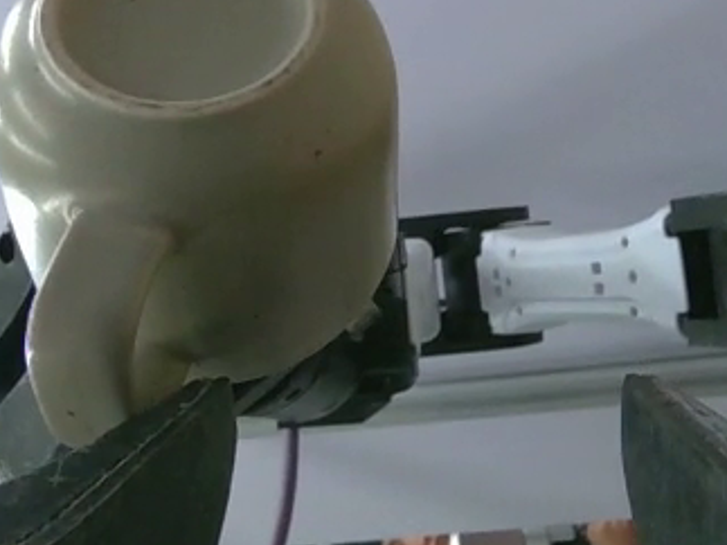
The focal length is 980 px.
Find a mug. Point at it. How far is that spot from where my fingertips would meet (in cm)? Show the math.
Where the fingertips would meet: at (418, 386), depth ≈ 14.6 cm
Mug: at (187, 66), depth ≈ 13.8 cm
Forward = object depth - fingertip depth = 13.8 - 14.6 = -0.8 cm
Right of the fingertips ≈ -3.2 cm
Down from the fingertips ≈ -4.7 cm
Total distance = √(forward² + right² + down²) = √((-0.8)² + (-3.2)² + (-4.7)²) = 5.7 cm
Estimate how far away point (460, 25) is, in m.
0.71
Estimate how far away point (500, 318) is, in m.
0.59
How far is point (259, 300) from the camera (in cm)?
14.7
